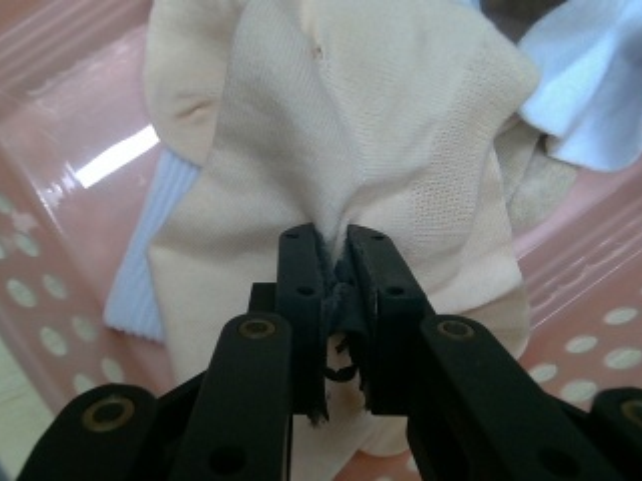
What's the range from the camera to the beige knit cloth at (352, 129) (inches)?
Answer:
The beige knit cloth at (352, 129) lies at roughly 3.7in from the camera.
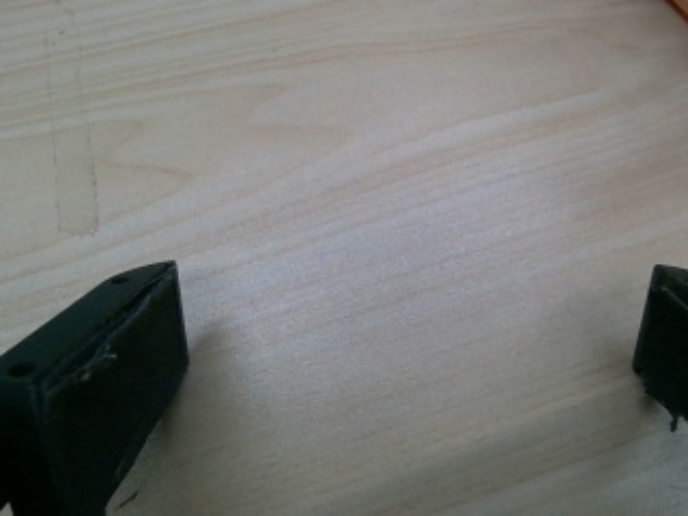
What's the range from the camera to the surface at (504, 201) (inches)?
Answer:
The surface at (504, 201) lies at roughly 4.4in from the camera.
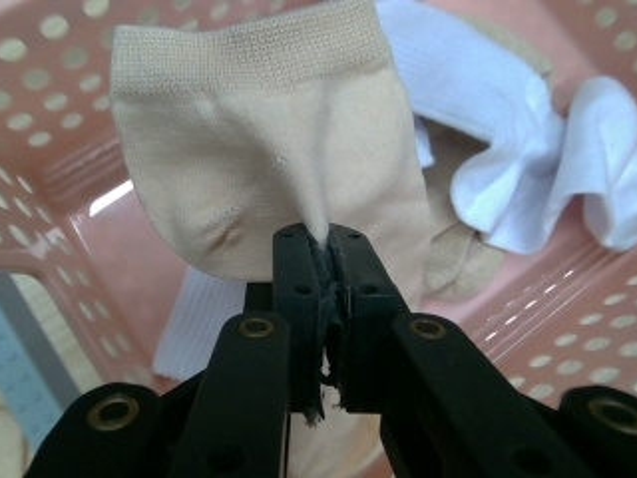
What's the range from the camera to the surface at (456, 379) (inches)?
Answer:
The surface at (456, 379) lies at roughly 2.5in from the camera.
